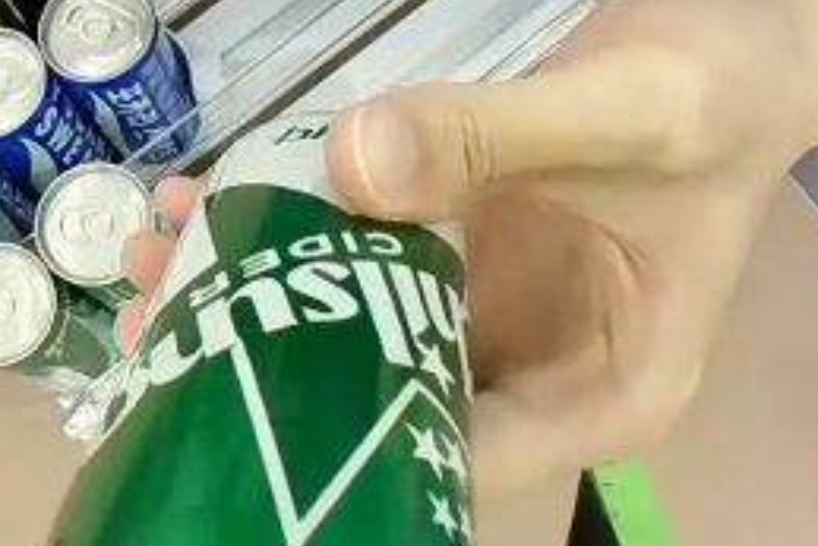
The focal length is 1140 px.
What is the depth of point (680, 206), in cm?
20.5
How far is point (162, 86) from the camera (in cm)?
52.5
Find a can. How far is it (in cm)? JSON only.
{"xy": [105, 42], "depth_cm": 49.2}
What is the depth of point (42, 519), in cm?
57.8
